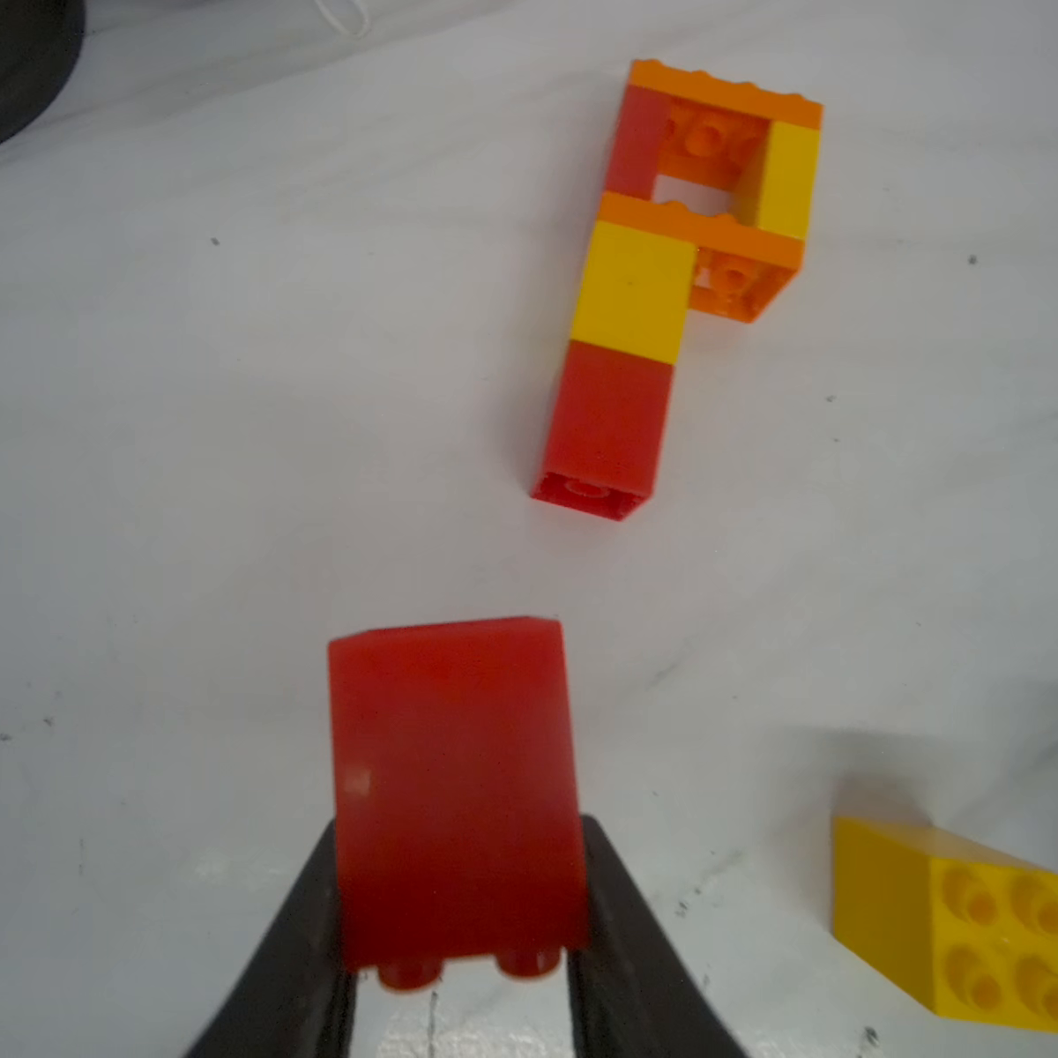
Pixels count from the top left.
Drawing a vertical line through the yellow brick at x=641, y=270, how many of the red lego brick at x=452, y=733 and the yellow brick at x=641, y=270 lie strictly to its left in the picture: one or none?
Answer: One
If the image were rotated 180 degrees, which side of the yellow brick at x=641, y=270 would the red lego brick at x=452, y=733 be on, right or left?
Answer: Right
